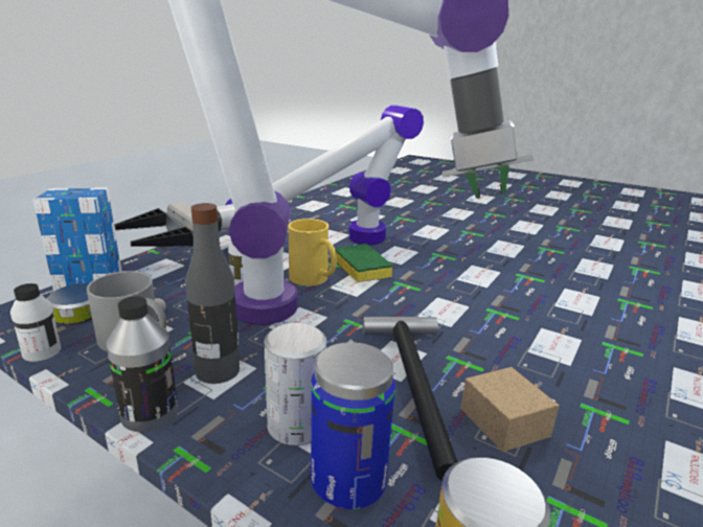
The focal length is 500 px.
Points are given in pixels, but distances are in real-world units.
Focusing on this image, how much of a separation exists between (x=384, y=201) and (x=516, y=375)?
1.820 feet

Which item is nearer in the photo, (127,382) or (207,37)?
(127,382)

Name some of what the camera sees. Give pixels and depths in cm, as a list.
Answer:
- can [70,304]: 73.5 cm
- box [508,408]: 55.7 cm
- jar [350,424]: 42.9 cm
- hammer [418,382]: 62.3 cm

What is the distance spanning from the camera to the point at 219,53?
25.01 inches

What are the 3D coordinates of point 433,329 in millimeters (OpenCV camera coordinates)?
(121, 100, 761)

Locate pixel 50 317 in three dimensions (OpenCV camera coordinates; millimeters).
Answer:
(-417, 75, 658)

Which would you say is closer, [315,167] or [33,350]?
[33,350]

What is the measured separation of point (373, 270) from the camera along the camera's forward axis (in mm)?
933

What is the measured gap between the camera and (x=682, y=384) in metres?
0.693

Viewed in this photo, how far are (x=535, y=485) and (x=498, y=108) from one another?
0.496 m

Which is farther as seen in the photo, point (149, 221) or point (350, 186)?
point (350, 186)

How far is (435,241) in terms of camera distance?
1.141m

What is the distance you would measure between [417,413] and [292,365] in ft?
0.589

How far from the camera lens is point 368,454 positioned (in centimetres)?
44.7

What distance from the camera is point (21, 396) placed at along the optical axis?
1.675m

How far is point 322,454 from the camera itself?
456 mm

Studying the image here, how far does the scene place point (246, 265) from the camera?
0.764 m

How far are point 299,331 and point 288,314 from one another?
25.8 centimetres
